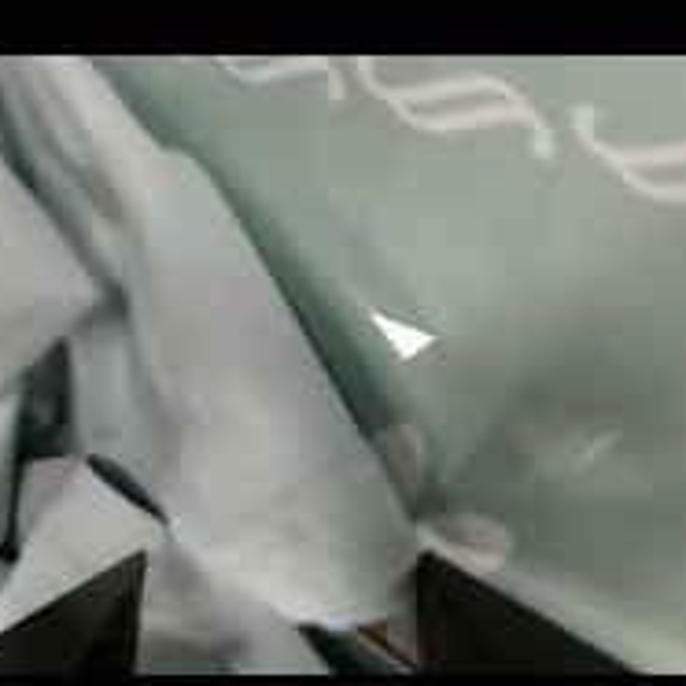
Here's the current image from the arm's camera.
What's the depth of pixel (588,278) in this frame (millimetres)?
About 129 mm.
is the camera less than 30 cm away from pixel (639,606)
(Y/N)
Y.
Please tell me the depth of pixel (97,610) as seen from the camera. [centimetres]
About 15.0 cm.
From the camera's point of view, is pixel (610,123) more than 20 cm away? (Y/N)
N.
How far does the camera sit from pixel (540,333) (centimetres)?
About 13.6 cm.
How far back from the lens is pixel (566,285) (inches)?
About 5.2 in.
